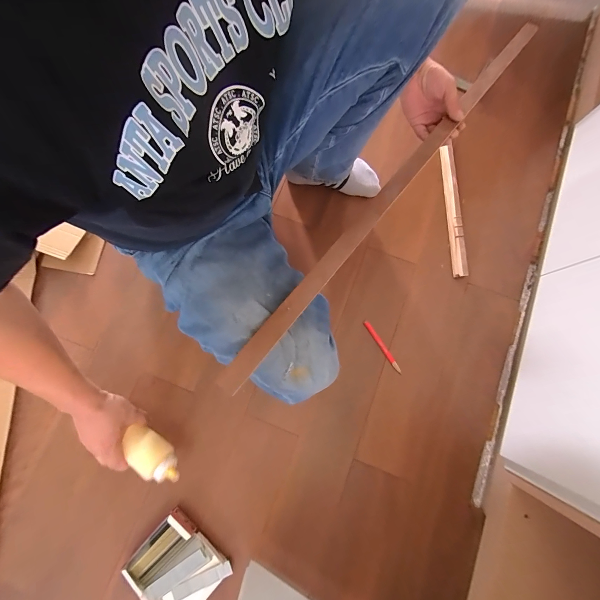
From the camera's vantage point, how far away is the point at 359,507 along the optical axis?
570 mm

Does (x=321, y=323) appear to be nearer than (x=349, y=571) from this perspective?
Yes

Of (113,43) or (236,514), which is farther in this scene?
(236,514)

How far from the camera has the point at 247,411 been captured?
2.032ft

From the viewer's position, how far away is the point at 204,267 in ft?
1.400

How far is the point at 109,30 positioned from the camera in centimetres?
32.3

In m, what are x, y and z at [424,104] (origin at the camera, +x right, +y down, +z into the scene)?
(0.230, -0.362, 0.528)

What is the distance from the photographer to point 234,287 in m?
0.432

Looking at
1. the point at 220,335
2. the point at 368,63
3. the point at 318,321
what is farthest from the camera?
the point at 318,321

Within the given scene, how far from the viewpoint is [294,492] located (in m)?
0.576

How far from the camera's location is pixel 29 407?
2.000ft

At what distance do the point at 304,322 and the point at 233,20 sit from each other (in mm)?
366

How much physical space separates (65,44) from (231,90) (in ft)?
0.658

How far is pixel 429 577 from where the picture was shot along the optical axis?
0.569 meters

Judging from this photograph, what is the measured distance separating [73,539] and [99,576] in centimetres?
8.5

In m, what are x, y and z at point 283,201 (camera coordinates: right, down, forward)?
(-0.042, -0.247, 0.715)

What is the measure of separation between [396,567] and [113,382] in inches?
27.44

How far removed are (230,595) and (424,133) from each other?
37.54 inches

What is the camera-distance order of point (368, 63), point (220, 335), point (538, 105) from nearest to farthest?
point (368, 63), point (220, 335), point (538, 105)

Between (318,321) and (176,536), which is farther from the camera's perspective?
(176,536)

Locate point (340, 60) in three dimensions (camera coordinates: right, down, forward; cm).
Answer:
(4.7, -27.9, 33.1)

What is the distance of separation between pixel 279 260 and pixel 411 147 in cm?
48.3

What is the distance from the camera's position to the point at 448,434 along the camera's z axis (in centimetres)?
60.4
